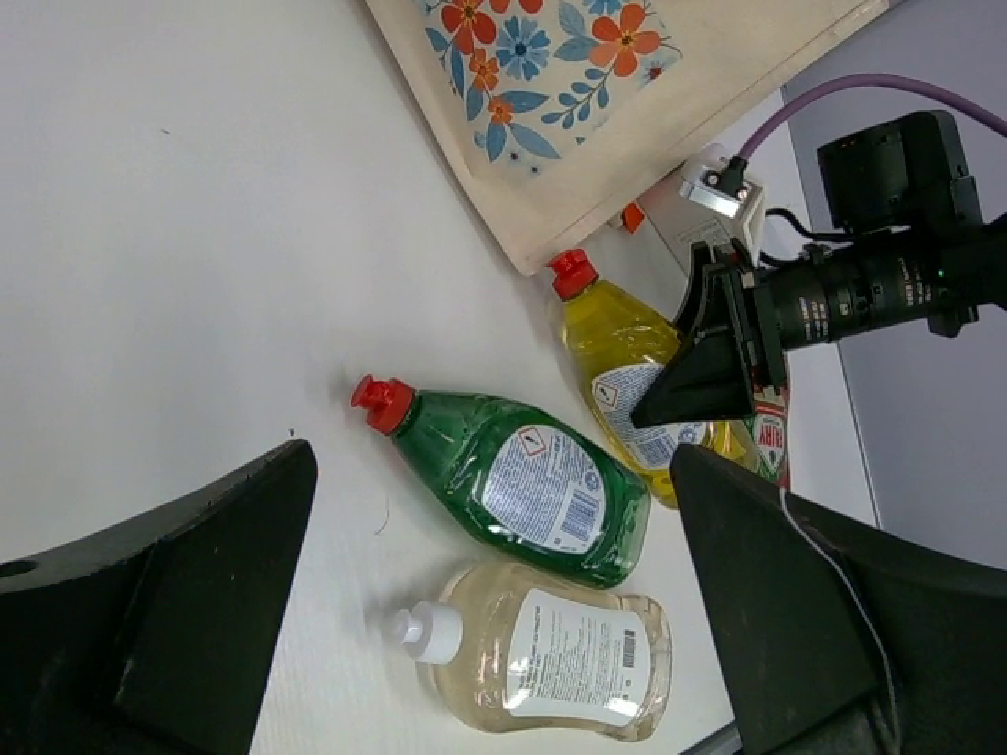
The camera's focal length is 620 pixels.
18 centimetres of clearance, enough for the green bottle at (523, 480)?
yep
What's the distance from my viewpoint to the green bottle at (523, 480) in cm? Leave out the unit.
36.0
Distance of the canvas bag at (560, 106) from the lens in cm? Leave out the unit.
37.9
